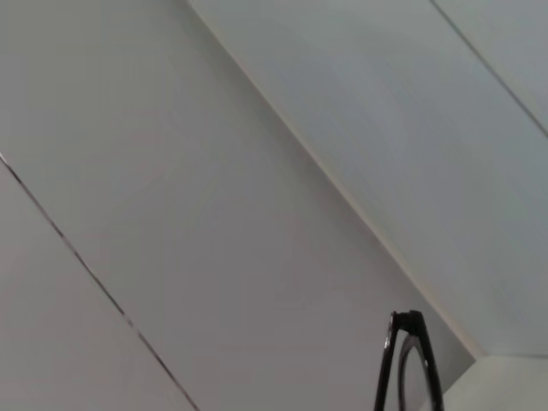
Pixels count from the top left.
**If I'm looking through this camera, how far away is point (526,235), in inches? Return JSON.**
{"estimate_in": 23}

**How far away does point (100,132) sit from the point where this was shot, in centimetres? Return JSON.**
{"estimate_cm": 73}

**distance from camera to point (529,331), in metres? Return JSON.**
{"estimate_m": 0.68}

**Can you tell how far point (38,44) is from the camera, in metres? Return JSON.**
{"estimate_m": 0.73}

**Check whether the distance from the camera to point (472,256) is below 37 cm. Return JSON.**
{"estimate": false}

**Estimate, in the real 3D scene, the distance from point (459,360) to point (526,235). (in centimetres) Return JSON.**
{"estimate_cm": 28}

